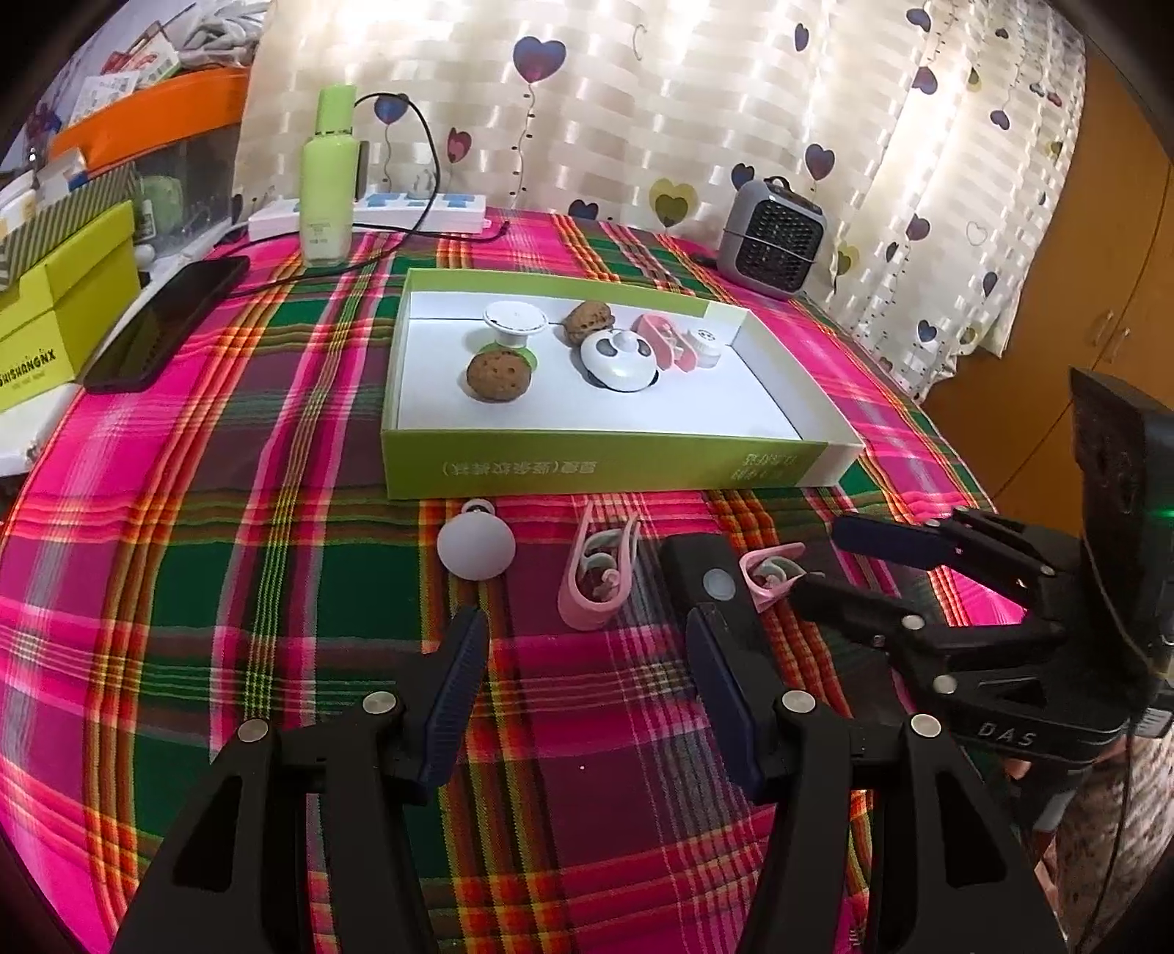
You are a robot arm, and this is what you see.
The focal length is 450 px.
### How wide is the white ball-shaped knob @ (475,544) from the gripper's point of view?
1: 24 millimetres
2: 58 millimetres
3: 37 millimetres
1

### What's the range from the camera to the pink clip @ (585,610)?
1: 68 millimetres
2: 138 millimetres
2

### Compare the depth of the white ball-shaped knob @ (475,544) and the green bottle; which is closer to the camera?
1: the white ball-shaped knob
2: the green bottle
1

